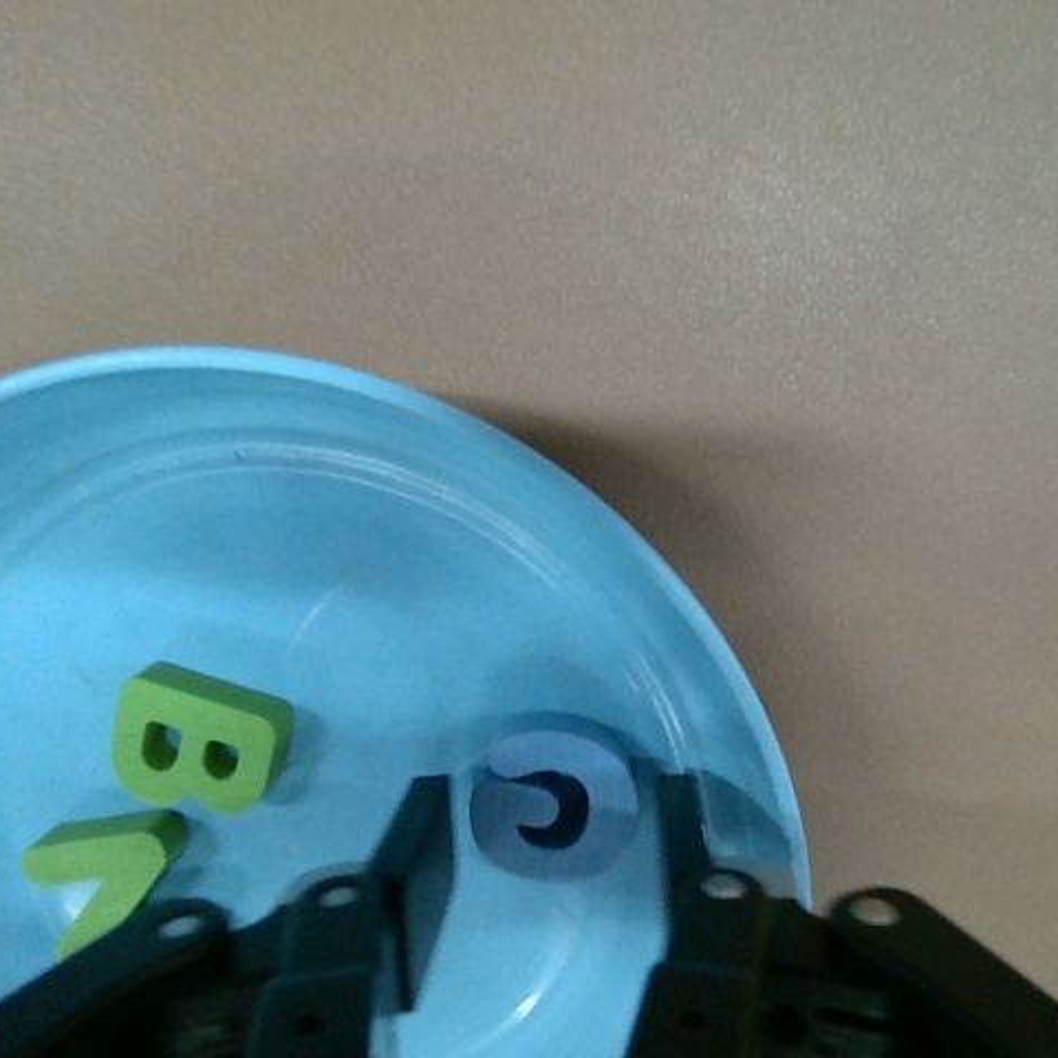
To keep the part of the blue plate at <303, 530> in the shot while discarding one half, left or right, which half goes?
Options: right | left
right
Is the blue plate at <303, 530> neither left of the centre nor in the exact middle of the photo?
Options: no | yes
no
